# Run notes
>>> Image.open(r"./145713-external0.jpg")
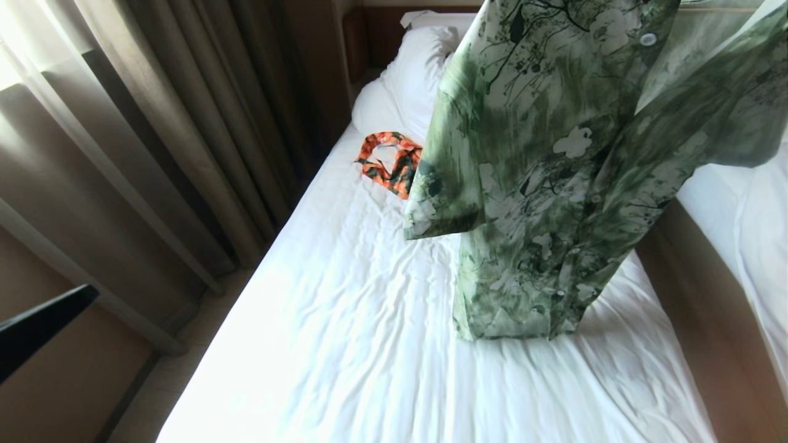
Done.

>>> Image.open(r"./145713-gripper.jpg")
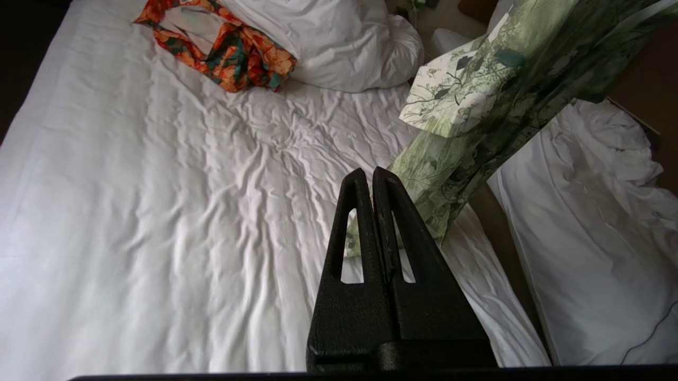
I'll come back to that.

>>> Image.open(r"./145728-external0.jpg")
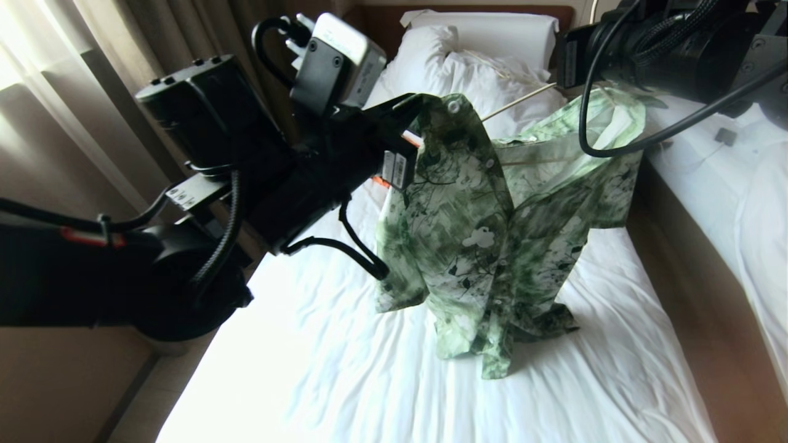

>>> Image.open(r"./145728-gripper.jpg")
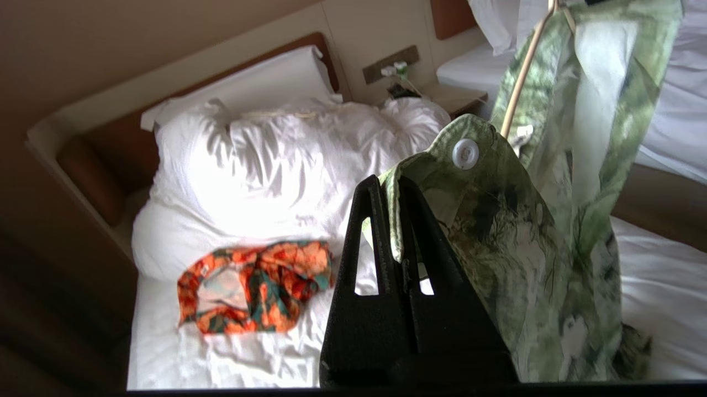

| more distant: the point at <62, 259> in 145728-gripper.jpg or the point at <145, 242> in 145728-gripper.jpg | point at <62, 259> in 145728-gripper.jpg |
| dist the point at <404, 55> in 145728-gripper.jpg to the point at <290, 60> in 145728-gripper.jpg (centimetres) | 73.2 |
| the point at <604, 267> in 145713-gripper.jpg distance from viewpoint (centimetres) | 122.5 |
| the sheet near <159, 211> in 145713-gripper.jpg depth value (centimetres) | 65.9 |
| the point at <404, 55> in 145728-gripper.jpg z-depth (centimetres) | 193.2 |
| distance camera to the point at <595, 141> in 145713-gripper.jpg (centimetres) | 165.5 |
